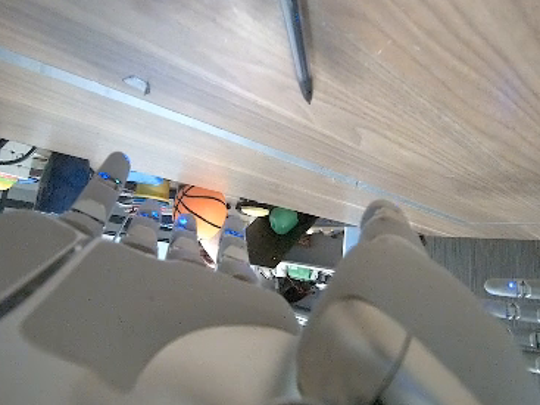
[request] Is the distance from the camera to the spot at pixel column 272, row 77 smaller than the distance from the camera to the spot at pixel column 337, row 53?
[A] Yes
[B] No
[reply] [B]
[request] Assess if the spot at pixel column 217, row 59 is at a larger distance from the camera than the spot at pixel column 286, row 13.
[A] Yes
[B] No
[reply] [A]
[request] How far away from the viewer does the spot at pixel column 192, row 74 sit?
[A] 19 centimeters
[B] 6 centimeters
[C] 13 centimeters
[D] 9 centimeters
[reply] [A]
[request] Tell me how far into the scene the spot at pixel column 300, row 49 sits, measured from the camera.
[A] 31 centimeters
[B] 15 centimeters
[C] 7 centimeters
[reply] [B]
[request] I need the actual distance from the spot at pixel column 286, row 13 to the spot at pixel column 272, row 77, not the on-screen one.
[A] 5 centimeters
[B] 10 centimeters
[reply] [A]
